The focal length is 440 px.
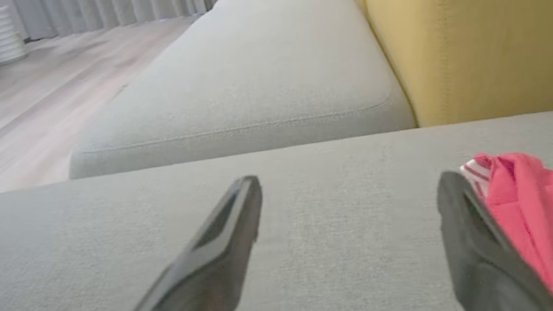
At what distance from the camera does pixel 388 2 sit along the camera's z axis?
848 mm

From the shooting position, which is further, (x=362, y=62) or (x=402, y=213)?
(x=362, y=62)

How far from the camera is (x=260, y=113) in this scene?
0.693 meters

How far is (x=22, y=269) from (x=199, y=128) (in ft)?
1.155

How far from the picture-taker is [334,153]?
1.527ft

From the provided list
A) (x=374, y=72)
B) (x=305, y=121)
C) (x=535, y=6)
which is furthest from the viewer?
(x=374, y=72)

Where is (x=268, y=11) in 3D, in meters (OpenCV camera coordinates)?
(-0.021, -0.427, 1.314)

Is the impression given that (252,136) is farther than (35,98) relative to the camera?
No

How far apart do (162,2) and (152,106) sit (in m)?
3.402

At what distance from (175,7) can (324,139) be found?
139.82 inches

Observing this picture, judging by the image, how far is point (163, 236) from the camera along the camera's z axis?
1.261 ft

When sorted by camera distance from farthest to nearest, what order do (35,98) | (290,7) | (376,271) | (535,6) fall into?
(35,98) > (290,7) > (535,6) > (376,271)

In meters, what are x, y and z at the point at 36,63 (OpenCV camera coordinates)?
(-1.610, -0.626, 3.211)

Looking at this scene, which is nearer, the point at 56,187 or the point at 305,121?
the point at 56,187

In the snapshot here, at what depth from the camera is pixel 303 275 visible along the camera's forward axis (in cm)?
30.4

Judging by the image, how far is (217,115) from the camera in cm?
71.2

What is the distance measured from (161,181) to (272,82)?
32.3 cm

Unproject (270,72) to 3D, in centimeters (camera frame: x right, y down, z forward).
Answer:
(-0.9, -14.8, 78.7)

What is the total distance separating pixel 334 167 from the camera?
1.413 ft

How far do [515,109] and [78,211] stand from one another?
546 mm

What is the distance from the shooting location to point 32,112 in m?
2.182

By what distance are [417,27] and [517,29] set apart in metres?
0.141

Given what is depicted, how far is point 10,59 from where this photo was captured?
11.043ft
